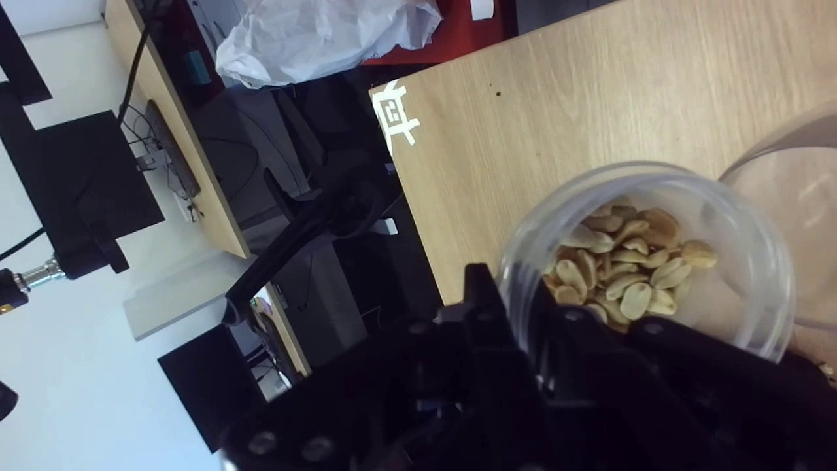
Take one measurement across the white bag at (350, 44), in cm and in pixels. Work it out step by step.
Physical span: about 36.8 cm
Edges: (220, 44), (425, 44)
Apparent span = 425 - 220 = 205 px
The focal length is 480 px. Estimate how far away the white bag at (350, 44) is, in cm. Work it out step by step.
Distance from the camera = focal length * physical span / apparent span = 480 * 36.8 / 205 = 86.2 cm
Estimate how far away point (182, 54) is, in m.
2.146
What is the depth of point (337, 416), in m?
0.090
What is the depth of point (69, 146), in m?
2.042
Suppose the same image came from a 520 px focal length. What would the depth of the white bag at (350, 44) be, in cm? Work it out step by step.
Distance from the camera = focal length * physical span / apparent span = 520 * 36.8 / 205 = 93.3 cm
